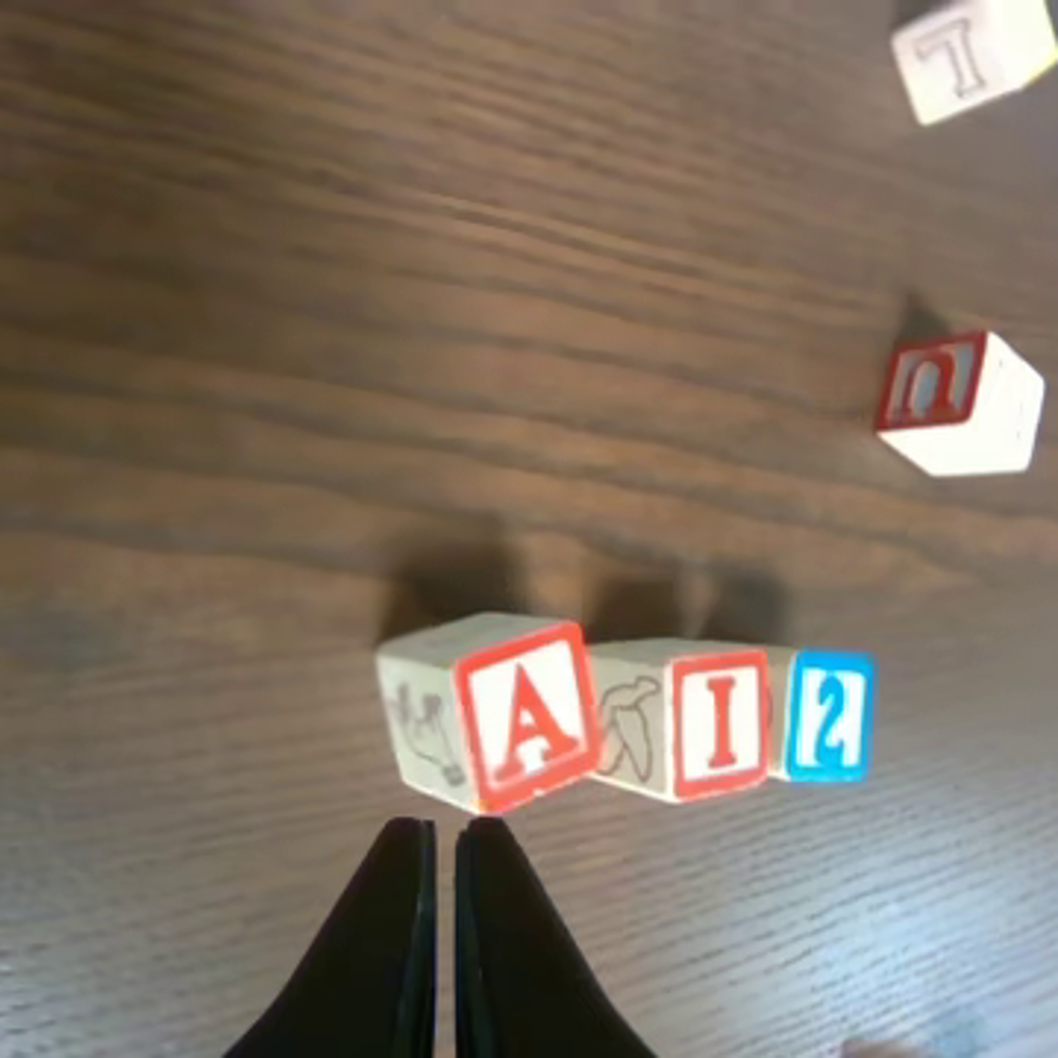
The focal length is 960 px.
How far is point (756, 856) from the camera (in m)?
0.252
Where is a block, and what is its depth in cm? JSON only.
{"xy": [486, 689], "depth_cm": 17.1}
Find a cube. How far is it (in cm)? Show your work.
Location: (683, 689)
Endpoints: (681, 642), (681, 800)
Span in pixels = 800 - 642 = 158 px
Physical span ≈ 3.3 cm
Distance from the camera = focal length * physical span / span in pixels = 960 * 3.3 / 158 = 20.1 cm
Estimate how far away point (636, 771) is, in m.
0.203
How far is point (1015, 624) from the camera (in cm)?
32.1
